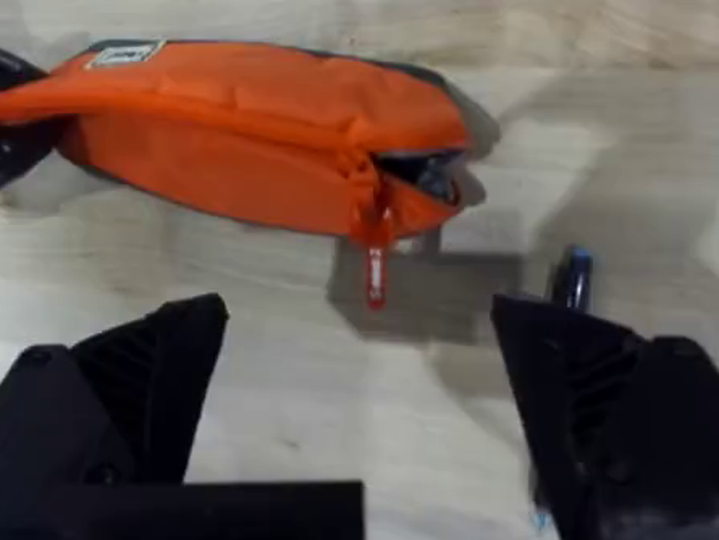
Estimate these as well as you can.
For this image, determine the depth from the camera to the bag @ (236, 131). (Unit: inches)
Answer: 8.9 in
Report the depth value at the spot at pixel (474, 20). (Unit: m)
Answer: 0.278 m
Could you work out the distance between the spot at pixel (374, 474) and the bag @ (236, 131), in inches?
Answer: 8.2 in
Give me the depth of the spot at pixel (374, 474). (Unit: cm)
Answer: 33.4 cm
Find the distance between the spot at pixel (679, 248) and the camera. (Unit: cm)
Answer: 26.9 cm
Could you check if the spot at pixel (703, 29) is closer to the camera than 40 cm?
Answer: Yep
